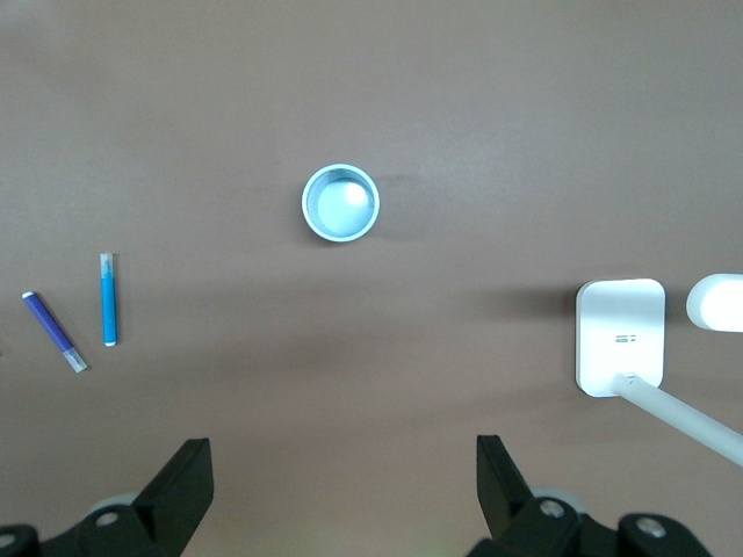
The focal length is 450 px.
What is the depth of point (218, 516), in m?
0.681
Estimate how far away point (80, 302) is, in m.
0.635
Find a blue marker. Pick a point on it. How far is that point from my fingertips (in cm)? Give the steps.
Where the fingertips would meet: at (344, 443), depth ≈ 16.4 cm
Blue marker: at (31, 298), depth ≈ 62.3 cm
Forward = object depth − fingertip depth = 62.3 − 16.4 = 45.9 cm
Right of the fingertips ≈ -46.8 cm
Down from the fingertips ≈ -3.4 cm
Distance = √(forward² + right² + down²) = √(45.9² + (-46.8)² + (-3.4)²) = 65.6 cm
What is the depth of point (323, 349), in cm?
64.6
